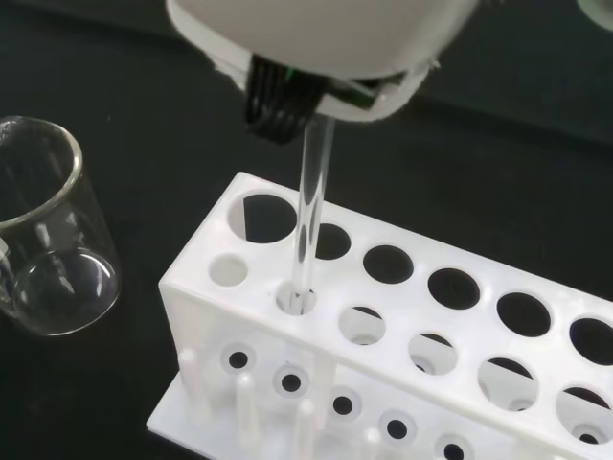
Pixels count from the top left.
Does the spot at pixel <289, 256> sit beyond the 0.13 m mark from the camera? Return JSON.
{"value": true}

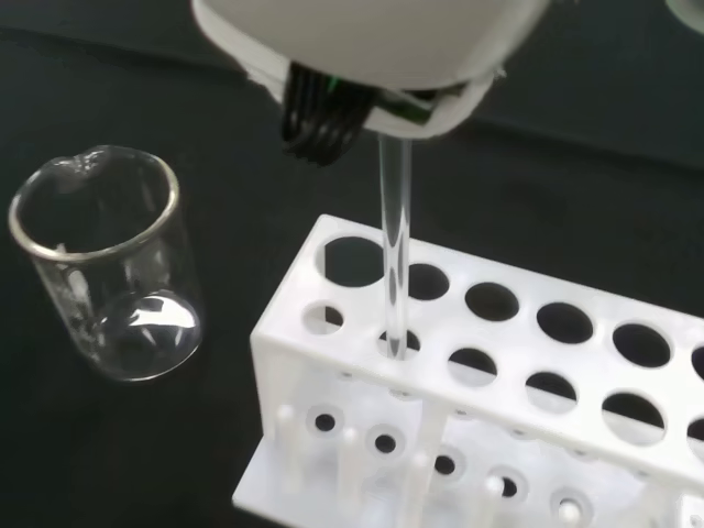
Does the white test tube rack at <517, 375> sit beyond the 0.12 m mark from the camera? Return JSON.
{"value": true}

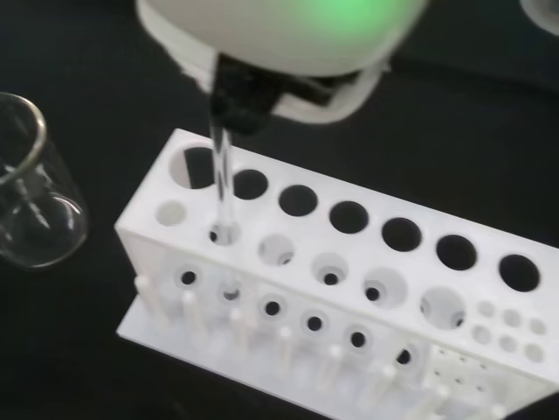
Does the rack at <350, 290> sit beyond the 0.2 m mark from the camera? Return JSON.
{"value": true}

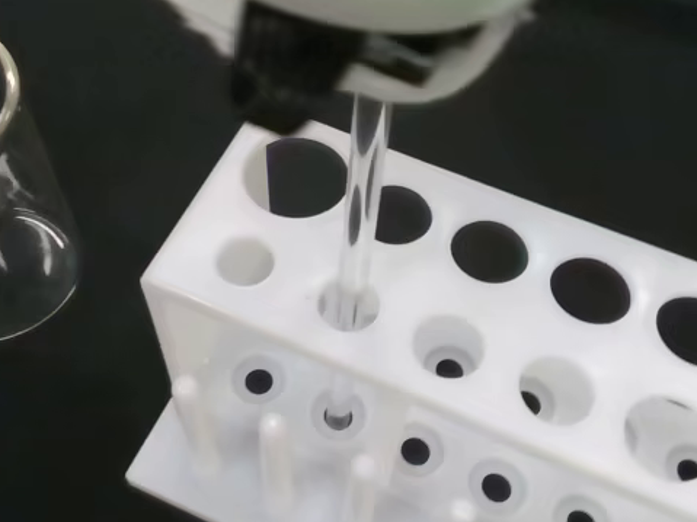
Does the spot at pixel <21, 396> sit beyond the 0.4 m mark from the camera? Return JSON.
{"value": false}

